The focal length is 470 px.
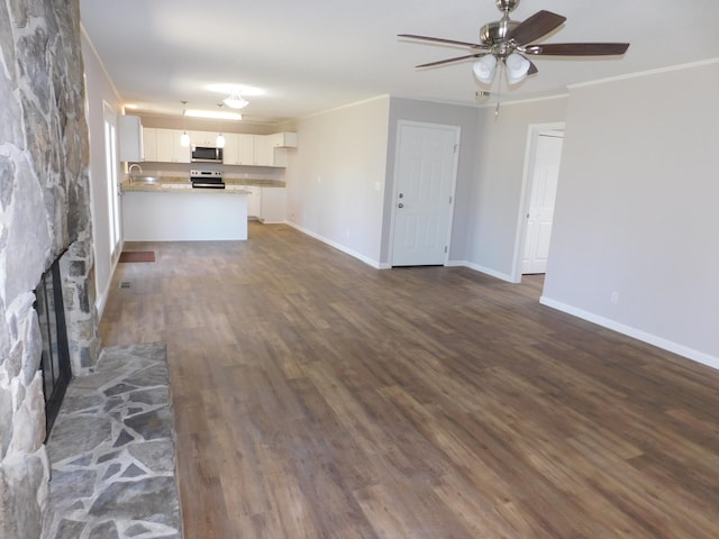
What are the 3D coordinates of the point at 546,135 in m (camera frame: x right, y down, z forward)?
(2.61, -1.87, 6.52)

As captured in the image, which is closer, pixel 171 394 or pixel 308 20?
pixel 171 394

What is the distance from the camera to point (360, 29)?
340 cm

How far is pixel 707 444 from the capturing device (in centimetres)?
277

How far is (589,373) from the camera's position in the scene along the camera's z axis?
3.66 m

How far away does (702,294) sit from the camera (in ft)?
13.0

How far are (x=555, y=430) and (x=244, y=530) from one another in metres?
1.88

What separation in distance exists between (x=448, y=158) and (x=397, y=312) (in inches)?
123

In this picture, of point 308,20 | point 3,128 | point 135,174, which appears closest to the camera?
point 3,128

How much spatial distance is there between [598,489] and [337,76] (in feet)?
15.1

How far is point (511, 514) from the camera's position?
2096mm

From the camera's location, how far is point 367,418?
2.83 m

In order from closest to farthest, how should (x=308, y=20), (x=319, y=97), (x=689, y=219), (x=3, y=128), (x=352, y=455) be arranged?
(x=3, y=128) < (x=352, y=455) < (x=308, y=20) < (x=689, y=219) < (x=319, y=97)

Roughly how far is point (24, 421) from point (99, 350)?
1698mm

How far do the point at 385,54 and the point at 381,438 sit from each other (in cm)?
319

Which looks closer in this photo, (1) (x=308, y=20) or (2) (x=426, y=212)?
(1) (x=308, y=20)

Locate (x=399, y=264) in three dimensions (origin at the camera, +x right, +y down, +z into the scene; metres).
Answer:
(0.60, -0.08, 7.07)

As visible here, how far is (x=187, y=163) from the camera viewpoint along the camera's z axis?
10938 mm

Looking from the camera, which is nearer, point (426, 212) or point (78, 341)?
point (78, 341)

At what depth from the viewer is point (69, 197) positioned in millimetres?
2268

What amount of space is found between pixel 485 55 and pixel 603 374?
2.57 metres

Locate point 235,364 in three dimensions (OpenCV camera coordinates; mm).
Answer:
(-921, 704, 3463)

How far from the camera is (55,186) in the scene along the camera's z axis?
6.35ft
